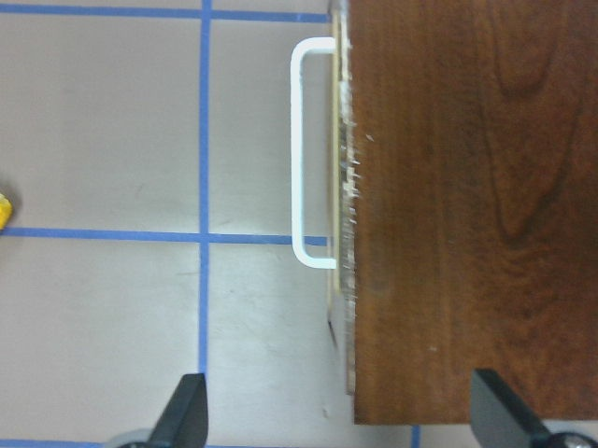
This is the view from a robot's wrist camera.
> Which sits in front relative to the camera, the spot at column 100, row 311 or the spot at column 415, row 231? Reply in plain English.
The spot at column 415, row 231, it seems.
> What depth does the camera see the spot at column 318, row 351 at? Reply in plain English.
About 486 millimetres from the camera.
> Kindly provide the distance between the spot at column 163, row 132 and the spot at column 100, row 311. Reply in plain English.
The distance is about 211 millimetres.
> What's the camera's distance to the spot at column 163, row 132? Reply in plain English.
It's about 472 millimetres away.
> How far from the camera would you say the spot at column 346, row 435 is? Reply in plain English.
Somewhere near 494 millimetres.
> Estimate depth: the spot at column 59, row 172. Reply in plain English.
474 millimetres or so.
